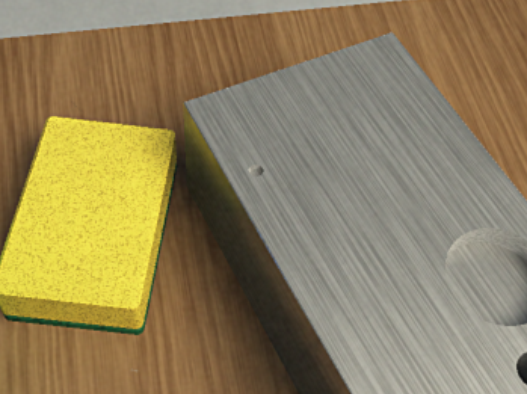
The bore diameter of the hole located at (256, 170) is 0.3 inches.
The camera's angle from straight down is 34 deg.
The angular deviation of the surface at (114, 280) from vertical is 90 deg.
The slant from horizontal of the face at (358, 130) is 0 deg.
